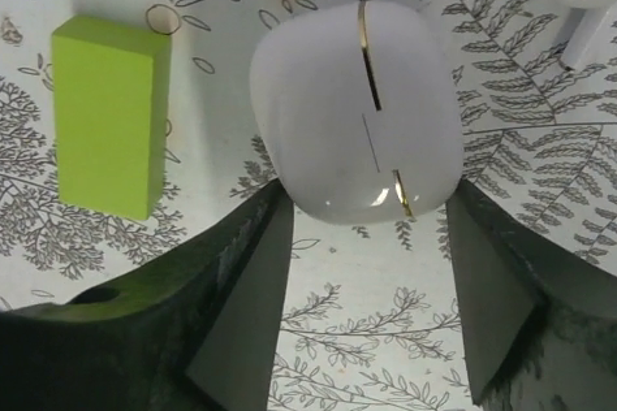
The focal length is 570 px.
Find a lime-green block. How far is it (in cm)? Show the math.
Pixel: (111, 116)
Opposite edges: (53, 115), (166, 120)
Size in pixels = √((166 − 53)² + (120 − 115)²) = 113 px
Actual size ≈ 2.7 cm
Distance = focal length × actual size ÷ size in pixels = 570 × 2.7 ÷ 113 = 13.6 cm
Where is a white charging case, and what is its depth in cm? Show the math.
Pixel: (358, 112)
Opposite edges: (332, 6), (382, 220)
Size in pixels = √((382 − 332)² + (220 − 6)²) = 220 px
Actual size ≈ 4.9 cm
Distance = focal length × actual size ÷ size in pixels = 570 × 4.9 ÷ 220 = 12.7 cm
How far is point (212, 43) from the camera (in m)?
0.14
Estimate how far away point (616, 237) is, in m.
0.16
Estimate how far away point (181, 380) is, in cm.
6.5
